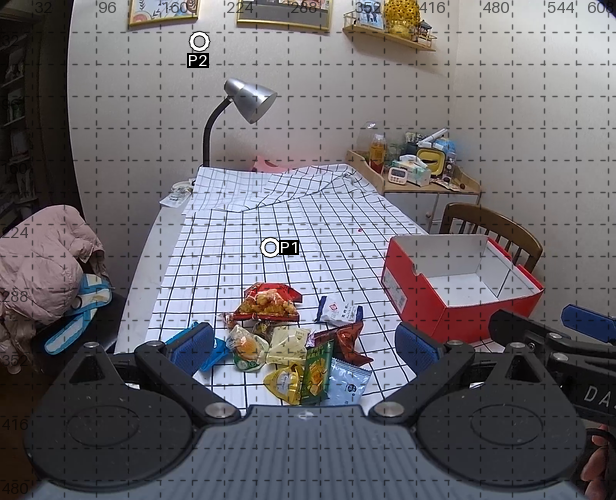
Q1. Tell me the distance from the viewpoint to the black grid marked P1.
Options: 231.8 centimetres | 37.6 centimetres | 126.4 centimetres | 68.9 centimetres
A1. 68.9 centimetres

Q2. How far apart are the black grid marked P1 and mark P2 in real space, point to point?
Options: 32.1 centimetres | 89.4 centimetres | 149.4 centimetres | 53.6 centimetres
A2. 89.4 centimetres

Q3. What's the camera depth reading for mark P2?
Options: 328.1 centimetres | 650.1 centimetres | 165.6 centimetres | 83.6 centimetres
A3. 83.6 centimetres

